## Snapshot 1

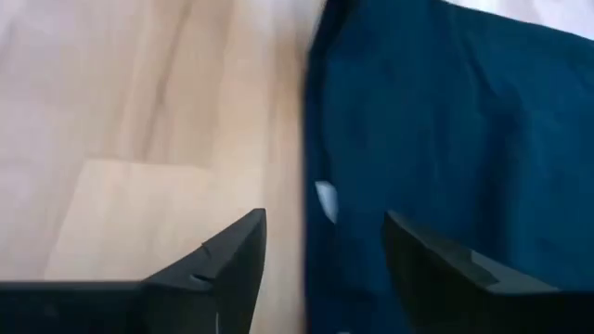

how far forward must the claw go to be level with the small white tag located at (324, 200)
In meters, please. 0.020
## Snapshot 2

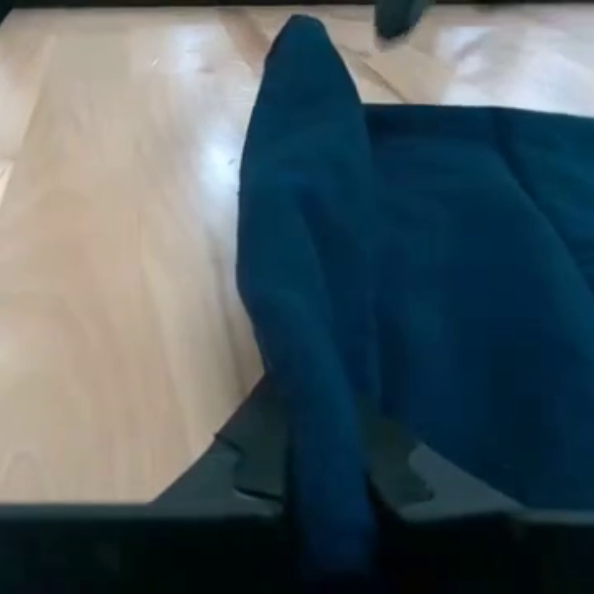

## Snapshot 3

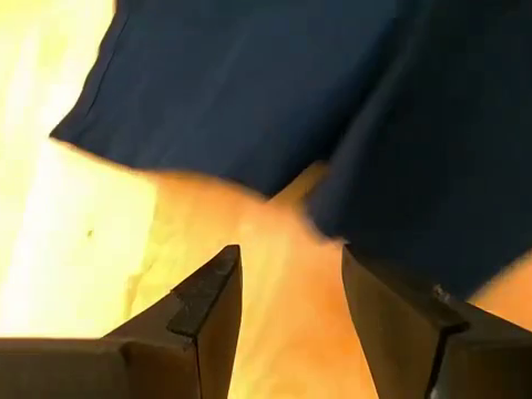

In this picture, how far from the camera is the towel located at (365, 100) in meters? 0.148
